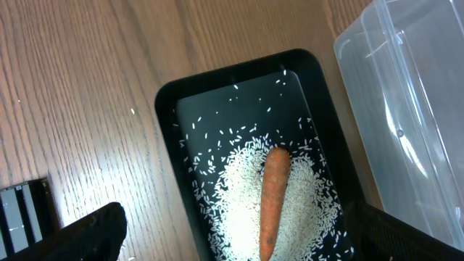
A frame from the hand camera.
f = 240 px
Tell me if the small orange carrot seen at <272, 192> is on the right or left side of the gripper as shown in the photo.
Right.

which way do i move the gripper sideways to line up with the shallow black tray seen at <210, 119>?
Left.

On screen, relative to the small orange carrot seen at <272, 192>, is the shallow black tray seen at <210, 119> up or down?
Up.

